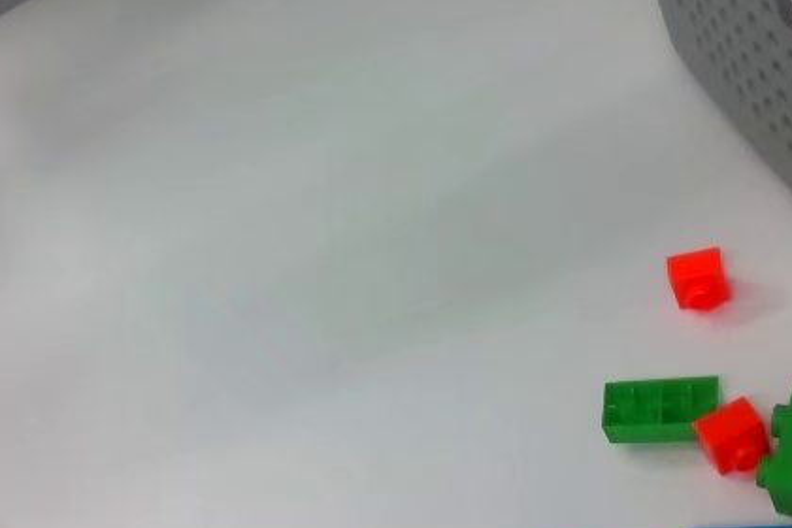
Does the dark red block at <696, 272> measure less than 3.5 centimetres from side to side? Write 1 for yes and 0 for no.
Answer:
1
For this image, determine the depth of the dark red block at <696, 272>. (in centimeters)
Answer:
34 centimetres.
